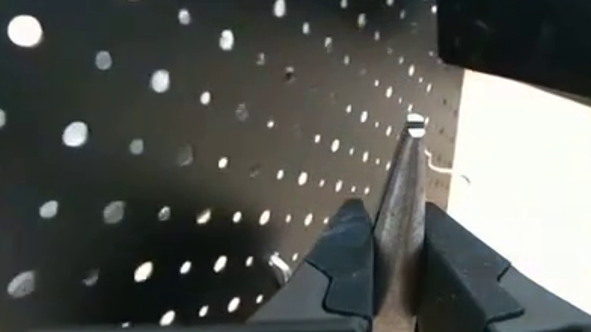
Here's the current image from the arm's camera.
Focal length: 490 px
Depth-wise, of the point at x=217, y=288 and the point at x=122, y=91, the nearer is the point at x=122, y=91.
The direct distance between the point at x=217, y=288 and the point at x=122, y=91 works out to 0.087 metres.
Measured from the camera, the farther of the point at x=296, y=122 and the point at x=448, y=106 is the point at x=448, y=106.
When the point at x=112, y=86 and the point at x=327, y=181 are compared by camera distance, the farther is the point at x=327, y=181.
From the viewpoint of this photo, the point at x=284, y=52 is 0.169 metres away.
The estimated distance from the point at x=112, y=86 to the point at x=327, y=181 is 0.122 metres.
